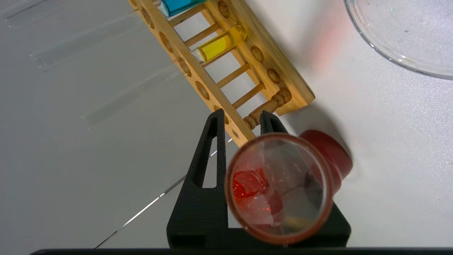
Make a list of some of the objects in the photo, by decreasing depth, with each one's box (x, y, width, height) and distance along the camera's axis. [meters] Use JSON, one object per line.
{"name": "glass test tube", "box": [81, 63, 102, 65], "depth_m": 0.427}
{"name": "glass test tube", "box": [29, 12, 116, 59], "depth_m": 0.390}
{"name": "wooden test tube rack", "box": [129, 0, 185, 147], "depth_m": 0.253}
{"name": "glass test tube", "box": [194, 25, 53, 38], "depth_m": 0.236}

